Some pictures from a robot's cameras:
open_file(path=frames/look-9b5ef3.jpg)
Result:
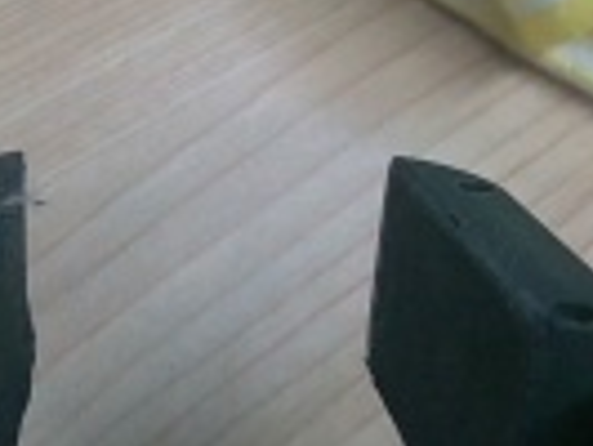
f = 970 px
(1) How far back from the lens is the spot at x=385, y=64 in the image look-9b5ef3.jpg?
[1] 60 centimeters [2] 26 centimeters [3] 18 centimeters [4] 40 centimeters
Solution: [3]
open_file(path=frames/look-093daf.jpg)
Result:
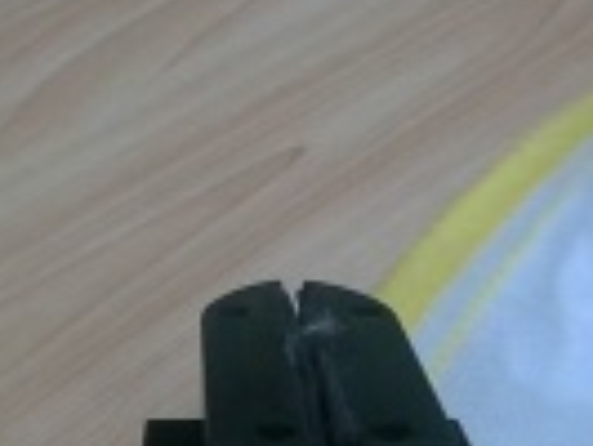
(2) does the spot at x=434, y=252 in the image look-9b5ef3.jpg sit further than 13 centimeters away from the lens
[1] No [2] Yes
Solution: [1]
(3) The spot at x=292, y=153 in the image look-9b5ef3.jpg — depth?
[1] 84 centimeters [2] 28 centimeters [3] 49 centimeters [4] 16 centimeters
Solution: [4]
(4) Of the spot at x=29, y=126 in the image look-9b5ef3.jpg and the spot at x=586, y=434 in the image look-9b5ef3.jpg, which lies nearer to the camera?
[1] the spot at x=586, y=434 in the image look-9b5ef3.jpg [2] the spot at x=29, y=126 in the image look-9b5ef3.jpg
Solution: [1]
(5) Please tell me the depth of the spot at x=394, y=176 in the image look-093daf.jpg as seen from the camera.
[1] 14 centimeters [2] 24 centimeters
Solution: [2]
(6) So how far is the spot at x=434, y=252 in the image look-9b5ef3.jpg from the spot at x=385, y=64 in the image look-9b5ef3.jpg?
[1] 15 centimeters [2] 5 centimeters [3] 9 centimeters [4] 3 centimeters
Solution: [3]
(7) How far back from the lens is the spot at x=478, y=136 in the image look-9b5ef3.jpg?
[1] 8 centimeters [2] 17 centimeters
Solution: [2]
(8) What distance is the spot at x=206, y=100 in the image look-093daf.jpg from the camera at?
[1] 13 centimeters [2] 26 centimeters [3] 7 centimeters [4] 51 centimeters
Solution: [2]
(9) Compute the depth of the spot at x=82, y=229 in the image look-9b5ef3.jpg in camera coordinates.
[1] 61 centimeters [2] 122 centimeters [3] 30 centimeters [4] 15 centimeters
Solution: [4]
